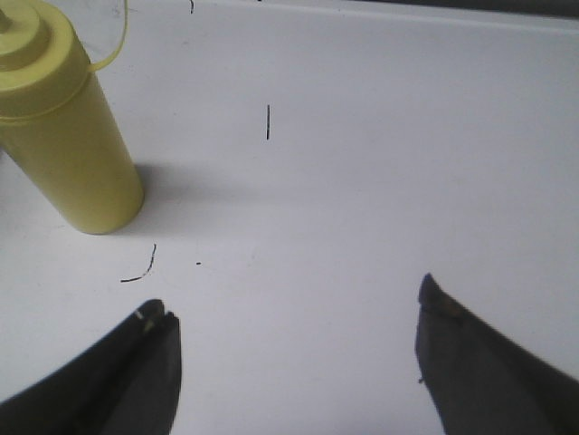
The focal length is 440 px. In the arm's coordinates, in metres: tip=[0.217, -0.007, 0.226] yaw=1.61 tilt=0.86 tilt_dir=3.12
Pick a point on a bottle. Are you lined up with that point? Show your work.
Bottle: at (59, 130)
Spot straight below the gripper: (276, 404)
Gap right in the image ≈ -0.115 m
Gap up in the image ≈ 0.118 m
Image right, in the arm's axes = (cos(yaw), sin(yaw)) = (cos(1.61), sin(1.61)) = (-0.039, 0.999)
Image up, in the arm's axes = (-sin(yaw), cos(yaw)) = (-0.999, -0.039)
Move = gap right · image right + gap up · image up = -0.115 · (-0.039, 0.999) + 0.118 · (-0.999, -0.039) = (-0.113, -0.119) m
New position = tip + move = (0.217, -0.007) + (-0.113, -0.119) = (0.104, -0.126) m
Distance to move = √((-0.113)² + (-0.119)²) = 0.164 m
Lined up (within 0.02 m)? 0.164 ≥ 0.02, so no
